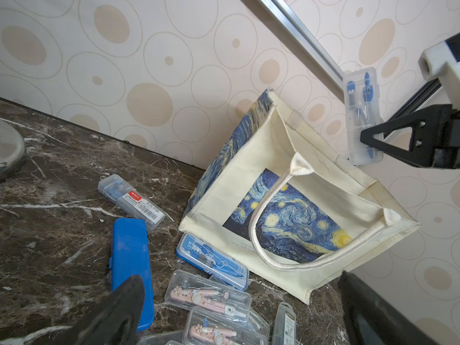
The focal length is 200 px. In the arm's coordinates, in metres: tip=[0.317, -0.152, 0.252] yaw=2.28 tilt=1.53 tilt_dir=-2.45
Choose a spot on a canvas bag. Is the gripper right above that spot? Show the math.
Canvas bag: at (235, 193)
Going straight down, the gripper lands: below the image
Gap right in the image ≈ 0.053 m
Gap up in the image ≈ 0.230 m
Image right, in the arm's axes = (cos(yaw), sin(yaw)) = (cos(2.28), sin(2.28)) = (-0.651, 0.759)
Image up, in the arm's axes = (-sin(yaw), cos(yaw)) = (-0.759, -0.651)
Move = gap right · image right + gap up · image up = 0.053 · (-0.651, 0.759) + 0.230 · (-0.759, -0.651) = (-0.209, -0.110) m
New position = tip + move = (0.317, -0.152) + (-0.209, -0.110) = (0.108, -0.262) m
Distance to move = √((-0.209)² + (-0.110)²) = 0.236 m
Lined up (within 0.02 m)? 0.236 ≥ 0.02, so no
